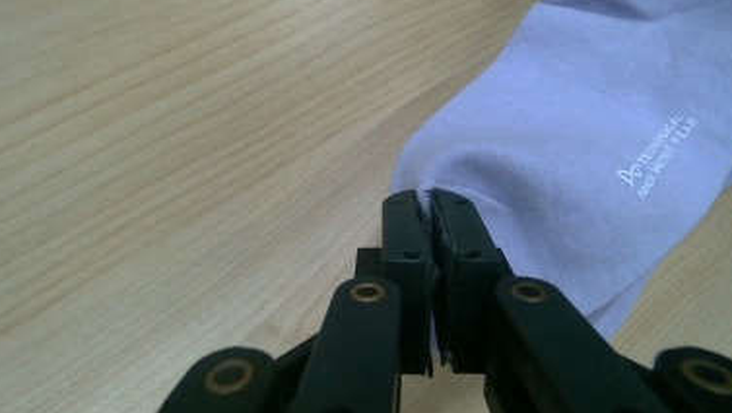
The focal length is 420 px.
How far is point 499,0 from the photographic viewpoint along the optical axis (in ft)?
0.690

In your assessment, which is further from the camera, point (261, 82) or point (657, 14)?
point (261, 82)

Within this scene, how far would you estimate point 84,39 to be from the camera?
0.601ft

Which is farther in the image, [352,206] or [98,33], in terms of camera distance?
[98,33]

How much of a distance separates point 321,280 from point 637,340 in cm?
11.6

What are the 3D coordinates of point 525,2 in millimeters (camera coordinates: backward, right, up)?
(-211, 82, 104)

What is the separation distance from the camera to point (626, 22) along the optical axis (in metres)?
0.138

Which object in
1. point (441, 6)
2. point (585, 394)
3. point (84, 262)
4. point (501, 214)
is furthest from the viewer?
point (441, 6)

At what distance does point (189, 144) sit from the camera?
0.547 ft

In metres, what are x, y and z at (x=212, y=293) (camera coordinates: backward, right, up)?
(-0.145, -0.052, -0.030)

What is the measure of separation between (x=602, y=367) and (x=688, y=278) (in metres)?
0.142

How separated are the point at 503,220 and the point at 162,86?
0.494 feet

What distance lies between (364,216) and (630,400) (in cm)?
11.8

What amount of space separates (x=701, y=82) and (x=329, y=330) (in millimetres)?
131

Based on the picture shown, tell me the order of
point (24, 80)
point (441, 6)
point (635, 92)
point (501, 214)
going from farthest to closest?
point (441, 6)
point (24, 80)
point (635, 92)
point (501, 214)

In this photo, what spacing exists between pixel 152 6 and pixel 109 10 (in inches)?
0.71

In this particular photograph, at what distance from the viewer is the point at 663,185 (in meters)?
0.099

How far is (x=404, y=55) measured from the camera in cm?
19.2

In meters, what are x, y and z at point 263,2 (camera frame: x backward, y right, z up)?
(-0.198, -0.048, 0.096)

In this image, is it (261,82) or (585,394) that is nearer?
(585,394)

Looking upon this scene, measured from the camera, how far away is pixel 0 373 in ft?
0.433

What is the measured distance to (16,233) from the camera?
0.149 metres

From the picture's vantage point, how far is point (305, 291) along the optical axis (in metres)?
0.147
